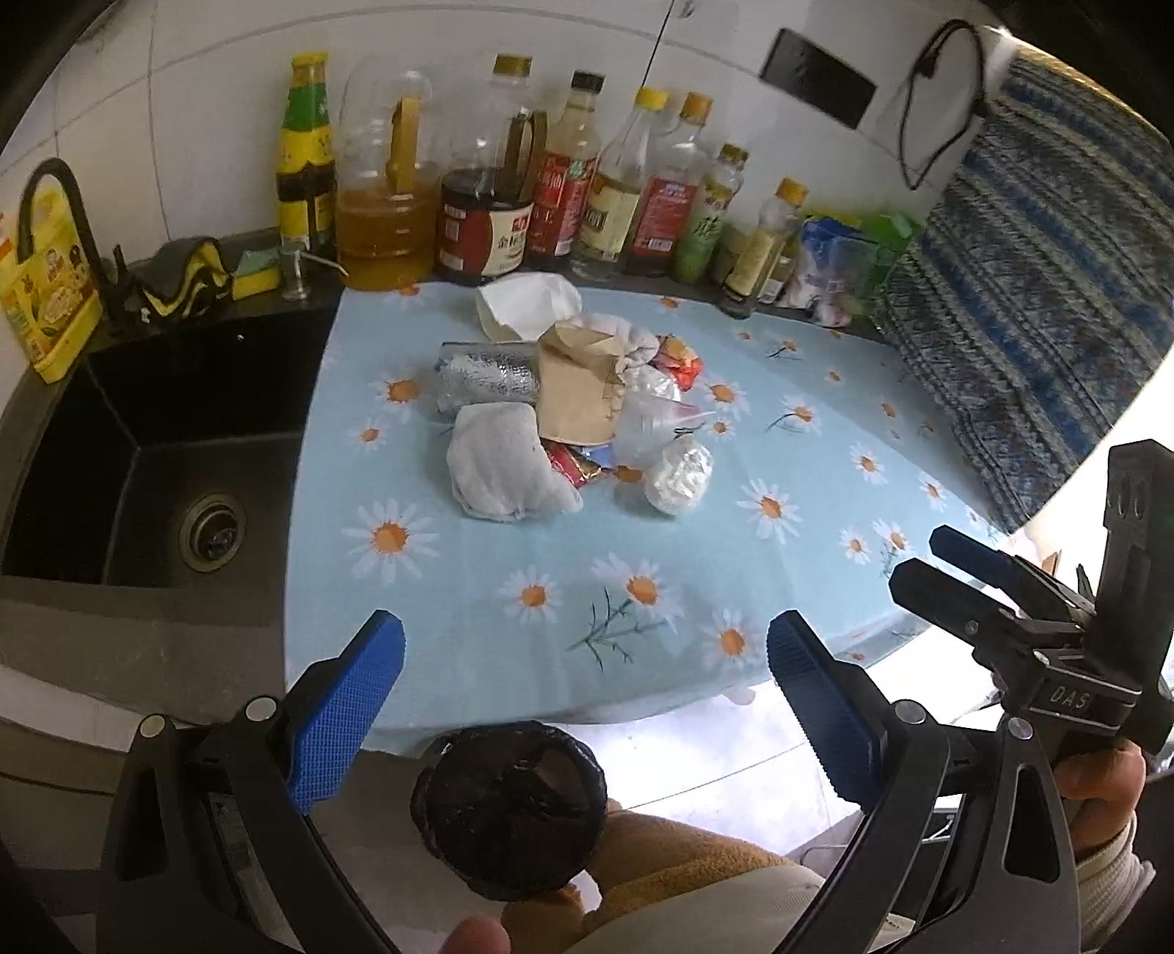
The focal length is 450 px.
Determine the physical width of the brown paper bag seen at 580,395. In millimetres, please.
58 mm.
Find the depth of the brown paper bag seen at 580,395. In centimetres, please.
30.8 cm.
